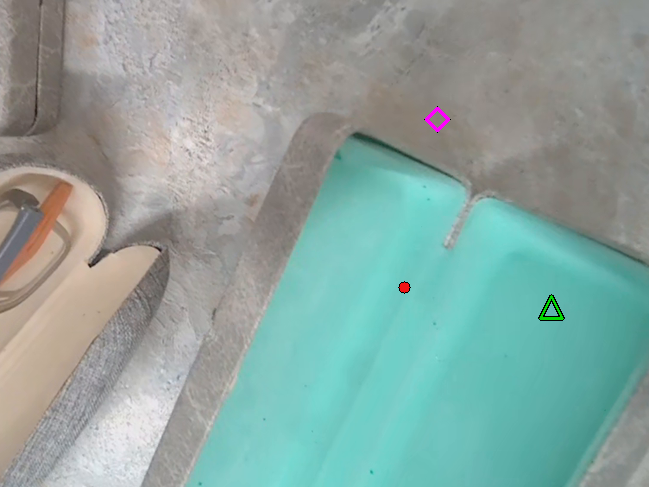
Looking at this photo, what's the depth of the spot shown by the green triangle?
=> 17.4 cm
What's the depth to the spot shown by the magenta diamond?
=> 20.0 cm
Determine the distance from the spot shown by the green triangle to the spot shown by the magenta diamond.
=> 6.4 cm
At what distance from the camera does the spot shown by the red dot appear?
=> 20.2 cm
